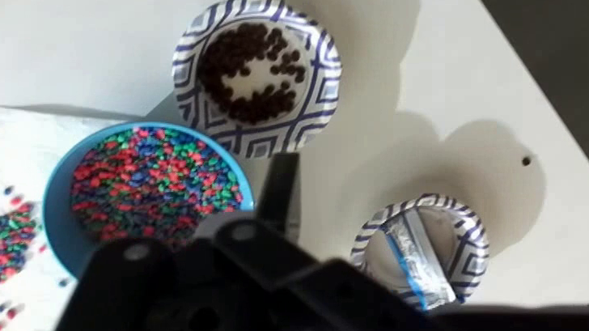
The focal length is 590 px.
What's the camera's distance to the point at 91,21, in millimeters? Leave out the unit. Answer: 530
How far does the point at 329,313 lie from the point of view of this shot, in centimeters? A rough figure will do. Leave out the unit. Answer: 9
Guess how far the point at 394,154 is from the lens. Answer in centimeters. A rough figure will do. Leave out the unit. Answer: 61
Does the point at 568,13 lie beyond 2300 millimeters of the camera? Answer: No
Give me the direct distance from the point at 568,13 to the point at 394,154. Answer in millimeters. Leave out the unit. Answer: 977
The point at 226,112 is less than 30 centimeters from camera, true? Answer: No
